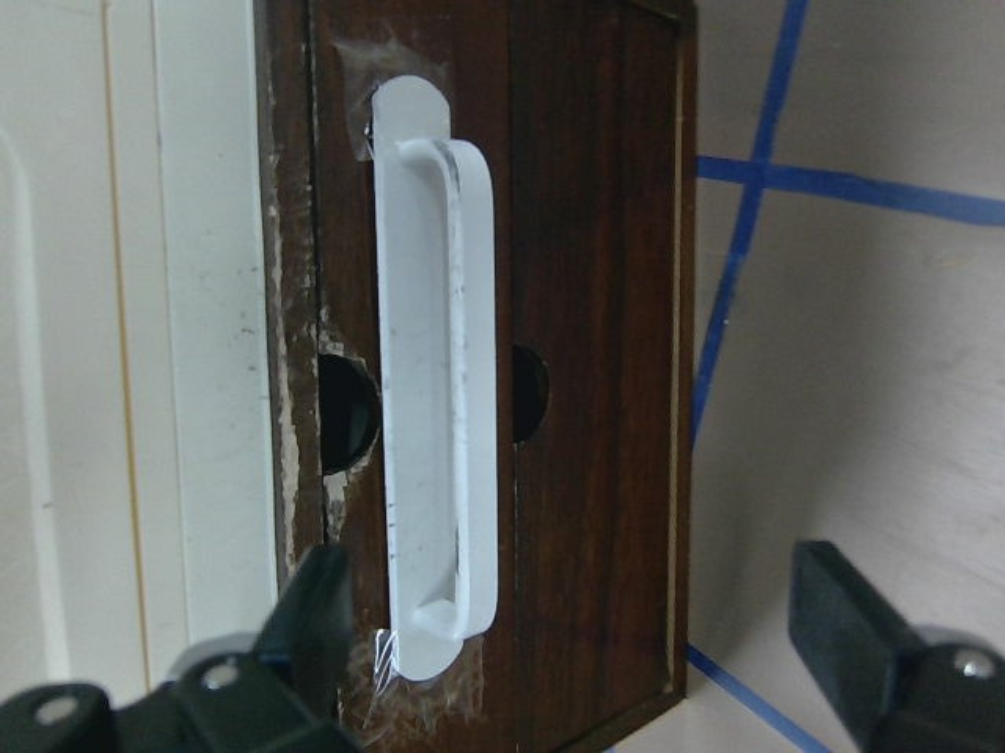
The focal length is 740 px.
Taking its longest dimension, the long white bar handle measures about 21 centimetres.
